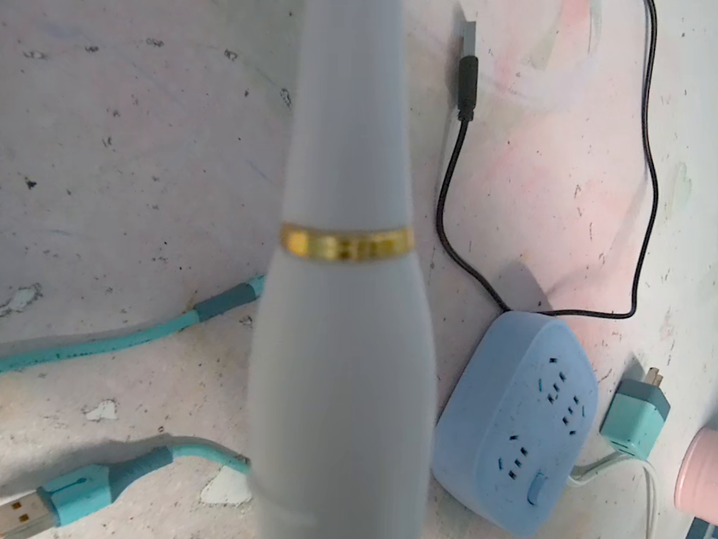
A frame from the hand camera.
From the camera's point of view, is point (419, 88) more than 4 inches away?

Yes

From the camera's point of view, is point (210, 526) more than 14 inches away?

No

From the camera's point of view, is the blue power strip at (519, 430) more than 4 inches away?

Yes

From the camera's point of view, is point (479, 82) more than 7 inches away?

Yes

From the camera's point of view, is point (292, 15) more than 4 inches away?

Yes

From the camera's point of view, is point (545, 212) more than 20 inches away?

No

